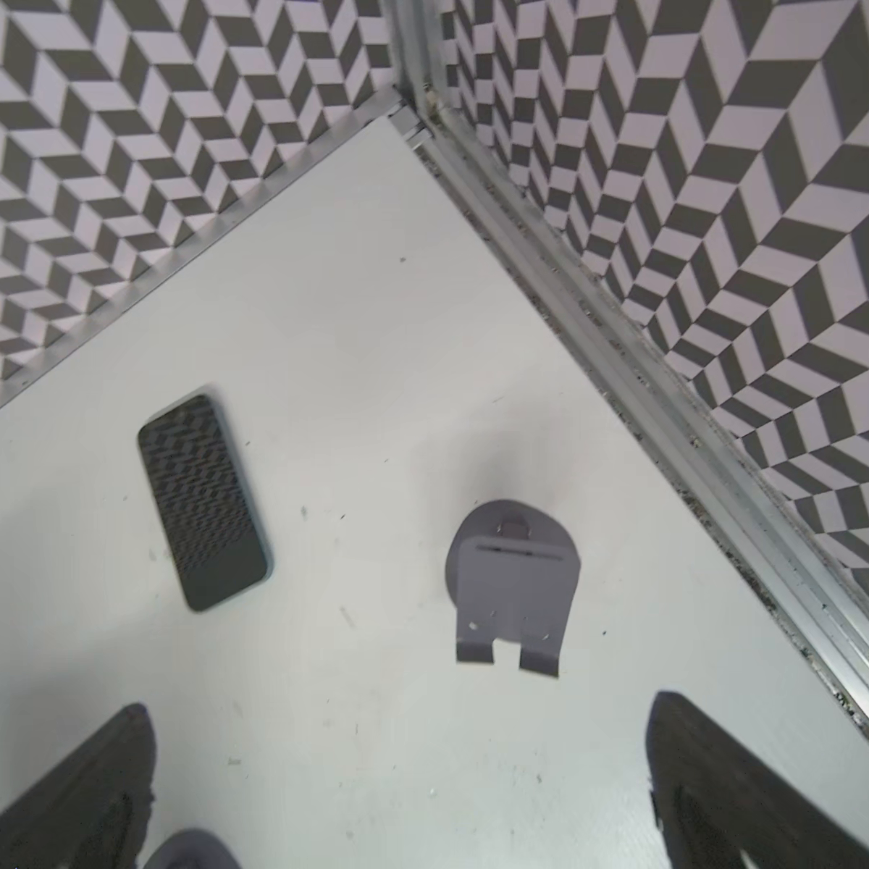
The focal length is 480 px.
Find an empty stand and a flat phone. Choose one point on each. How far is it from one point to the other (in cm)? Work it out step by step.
Empty stand: pixel (513, 587), depth ≈ 24.1 cm
Flat phone: pixel (203, 500), depth ≈ 36.3 cm
Gap across the image ≈ 19.8 cm
Depth gap = 36.3 − 24.1 = 12.2 cm
Straight-line distance = √(gap across the image² + depth gap²) = √(19.8² + 12.2²) = 23.3 cm
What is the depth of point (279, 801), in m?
0.321
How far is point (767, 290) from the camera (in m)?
0.240
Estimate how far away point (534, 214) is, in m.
0.374
